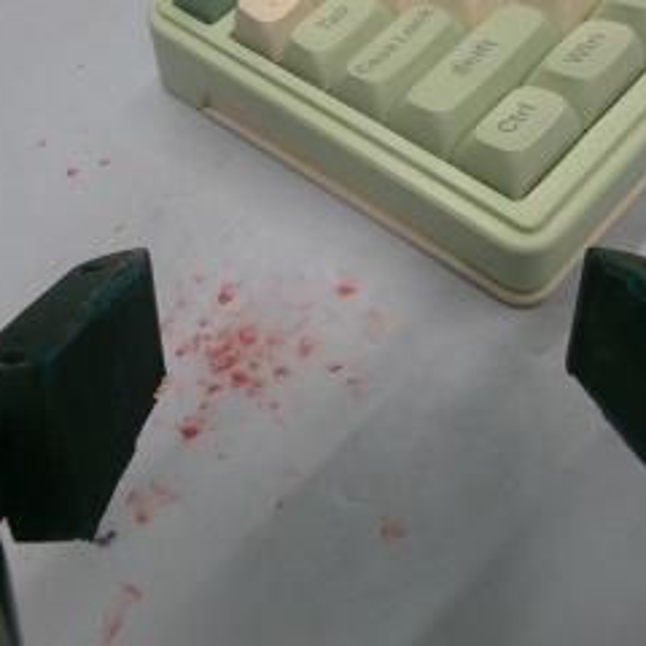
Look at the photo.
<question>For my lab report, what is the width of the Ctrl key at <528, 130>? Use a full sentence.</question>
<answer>Measured across, the Ctrl key at <528, 130> comes to 0.02 meters.</answer>
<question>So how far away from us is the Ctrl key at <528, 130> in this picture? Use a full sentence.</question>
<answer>The Ctrl key at <528, 130> lies at roughly 0.12 meters from the camera.</answer>
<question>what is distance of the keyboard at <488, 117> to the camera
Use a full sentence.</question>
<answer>The distance from the camera to the keyboard at <488, 117> comes out to 0.12 meters.</answer>
